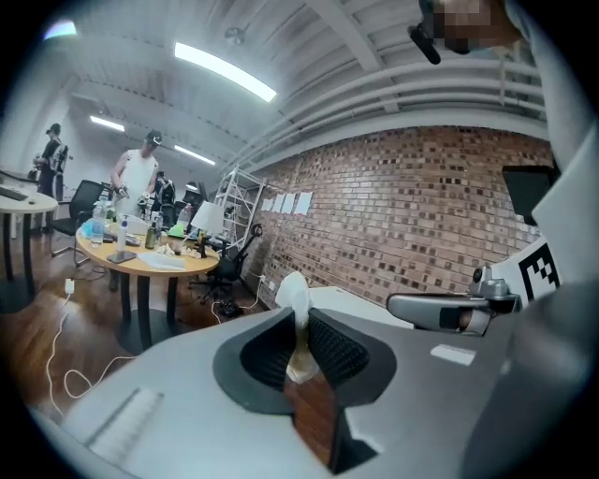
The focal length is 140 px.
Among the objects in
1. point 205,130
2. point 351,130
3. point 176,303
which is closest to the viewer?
point 176,303

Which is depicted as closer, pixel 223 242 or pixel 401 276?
pixel 401 276

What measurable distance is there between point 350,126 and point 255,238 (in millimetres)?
2148

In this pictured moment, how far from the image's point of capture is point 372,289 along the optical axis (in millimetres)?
936

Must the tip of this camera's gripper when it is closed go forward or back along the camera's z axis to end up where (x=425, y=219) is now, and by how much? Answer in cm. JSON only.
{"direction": "forward", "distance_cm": 66.9}

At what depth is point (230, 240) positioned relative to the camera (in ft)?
8.012

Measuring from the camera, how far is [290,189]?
6.461 feet

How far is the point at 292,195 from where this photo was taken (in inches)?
74.61

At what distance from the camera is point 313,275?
4.407ft

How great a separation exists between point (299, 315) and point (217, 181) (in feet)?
17.626

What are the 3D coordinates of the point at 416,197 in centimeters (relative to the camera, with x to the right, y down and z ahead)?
(87.3, -29.8, 84.7)

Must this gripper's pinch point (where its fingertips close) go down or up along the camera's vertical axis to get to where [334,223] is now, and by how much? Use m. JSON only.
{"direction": "up", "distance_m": 0.196}

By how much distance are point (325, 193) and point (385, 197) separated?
2.120 ft

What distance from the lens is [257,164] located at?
3293 millimetres

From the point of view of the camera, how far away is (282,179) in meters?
2.218

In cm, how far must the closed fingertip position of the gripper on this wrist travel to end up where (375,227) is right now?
111.1

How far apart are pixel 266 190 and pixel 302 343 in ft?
8.739

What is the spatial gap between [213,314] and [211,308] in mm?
122

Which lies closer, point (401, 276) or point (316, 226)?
point (401, 276)

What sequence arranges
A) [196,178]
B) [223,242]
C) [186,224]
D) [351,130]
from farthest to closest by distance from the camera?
[196,178] → [223,242] → [351,130] → [186,224]

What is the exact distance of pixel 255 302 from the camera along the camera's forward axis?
6.021ft

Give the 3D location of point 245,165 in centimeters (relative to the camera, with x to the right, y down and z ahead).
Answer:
(-154.0, -213.8, 372.5)

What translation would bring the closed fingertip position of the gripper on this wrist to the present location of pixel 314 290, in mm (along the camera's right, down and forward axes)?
(94, 290, 772)

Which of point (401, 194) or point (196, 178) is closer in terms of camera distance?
point (401, 194)

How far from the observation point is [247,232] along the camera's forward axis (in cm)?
251.7

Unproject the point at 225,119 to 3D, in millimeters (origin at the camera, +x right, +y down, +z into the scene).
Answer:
(-1488, -2420, 2169)

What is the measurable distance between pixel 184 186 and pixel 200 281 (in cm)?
406.0
